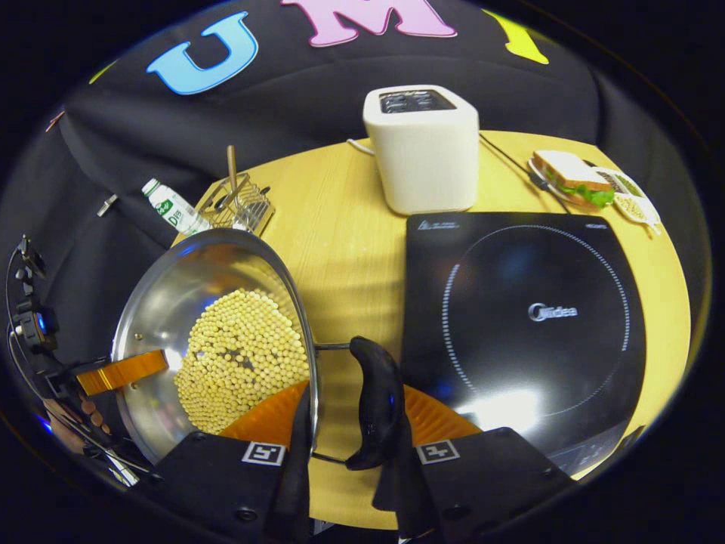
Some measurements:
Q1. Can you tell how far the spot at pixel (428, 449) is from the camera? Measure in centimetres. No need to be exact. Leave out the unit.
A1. 6

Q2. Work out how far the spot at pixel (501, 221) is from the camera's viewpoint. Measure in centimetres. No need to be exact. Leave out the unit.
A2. 23

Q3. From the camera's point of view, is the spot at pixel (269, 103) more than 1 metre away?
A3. No.

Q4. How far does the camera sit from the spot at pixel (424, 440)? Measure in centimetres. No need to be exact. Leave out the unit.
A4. 7

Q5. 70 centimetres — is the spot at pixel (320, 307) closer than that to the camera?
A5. Yes.

